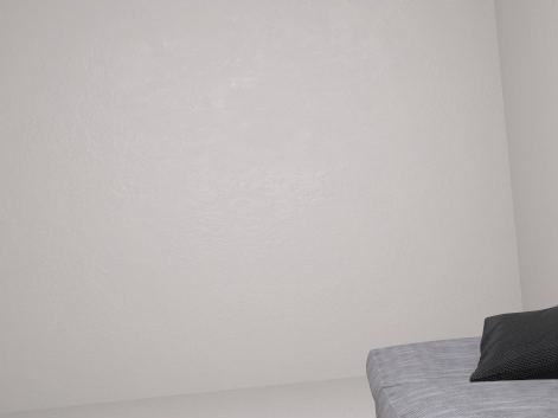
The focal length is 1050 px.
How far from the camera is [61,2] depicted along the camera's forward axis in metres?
6.64

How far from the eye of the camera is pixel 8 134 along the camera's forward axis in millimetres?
6618

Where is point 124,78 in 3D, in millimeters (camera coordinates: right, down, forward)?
(-939, -802, 6613)

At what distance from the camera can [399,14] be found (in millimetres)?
6582

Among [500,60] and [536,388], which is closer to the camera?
[536,388]

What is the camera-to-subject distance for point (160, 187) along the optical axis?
6.58 metres

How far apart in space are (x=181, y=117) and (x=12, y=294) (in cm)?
148

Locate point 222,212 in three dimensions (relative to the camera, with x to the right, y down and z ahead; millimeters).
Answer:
(-346, 23, 6569)

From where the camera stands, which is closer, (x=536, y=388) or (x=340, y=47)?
(x=536, y=388)

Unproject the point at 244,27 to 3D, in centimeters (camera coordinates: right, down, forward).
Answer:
(-21, -113, 660)

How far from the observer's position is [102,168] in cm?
660

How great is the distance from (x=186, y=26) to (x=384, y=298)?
209cm

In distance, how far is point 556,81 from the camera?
5.16m

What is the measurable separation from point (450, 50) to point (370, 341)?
1.90m

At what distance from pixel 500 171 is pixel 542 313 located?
12.6 feet

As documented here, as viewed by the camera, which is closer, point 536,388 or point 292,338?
point 536,388

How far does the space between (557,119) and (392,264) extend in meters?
1.70

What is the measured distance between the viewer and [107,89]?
21.7ft

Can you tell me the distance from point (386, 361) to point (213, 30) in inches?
153

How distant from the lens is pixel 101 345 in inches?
258

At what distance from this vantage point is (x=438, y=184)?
21.5 ft
